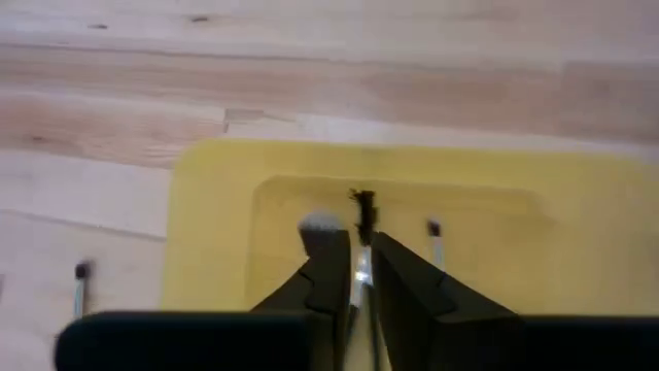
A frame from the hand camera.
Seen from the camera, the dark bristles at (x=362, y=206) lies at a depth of 7.6 in.
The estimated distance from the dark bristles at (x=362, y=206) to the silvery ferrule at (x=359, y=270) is 1.4 in.
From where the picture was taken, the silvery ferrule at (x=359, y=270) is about 7.4 in away.
